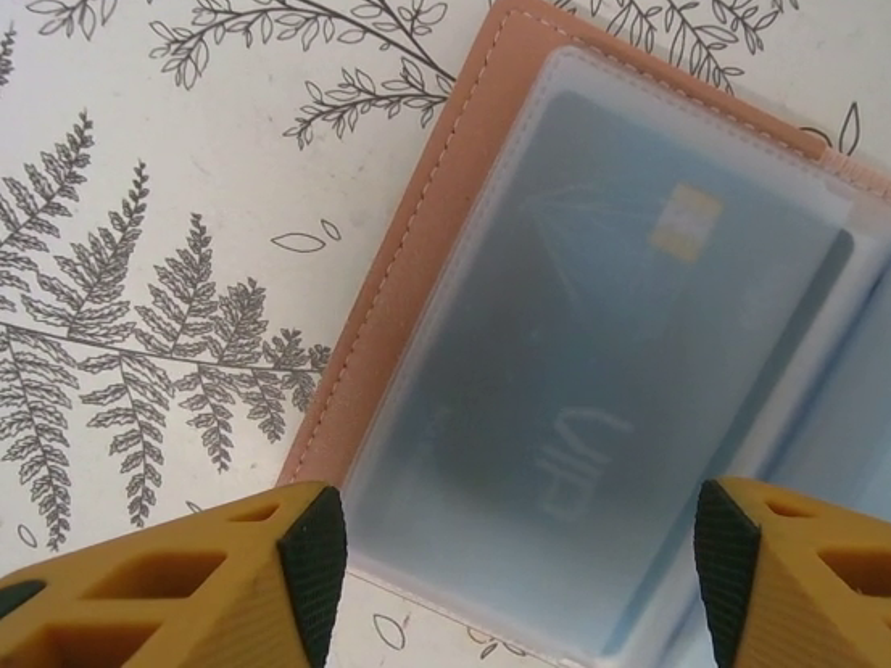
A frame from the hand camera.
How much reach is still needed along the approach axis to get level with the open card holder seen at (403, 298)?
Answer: 2.9 centimeters from the fingertips.
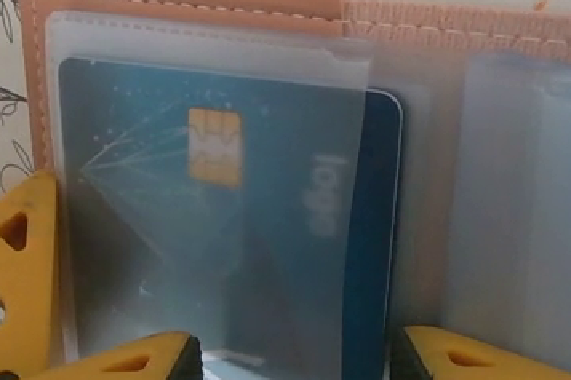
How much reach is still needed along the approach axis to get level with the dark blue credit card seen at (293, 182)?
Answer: 1.0 centimeters from the fingertips.
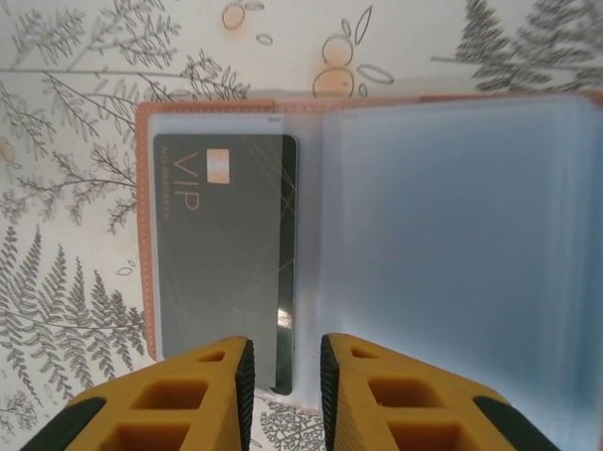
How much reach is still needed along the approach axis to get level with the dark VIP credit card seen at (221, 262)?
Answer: 4.4 centimeters from the fingertips.
